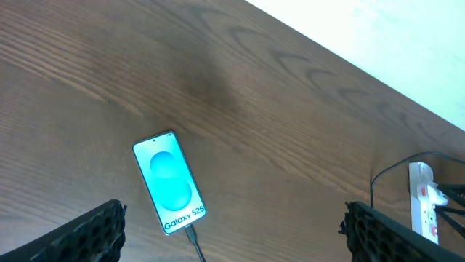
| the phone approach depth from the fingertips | 0.229 m |
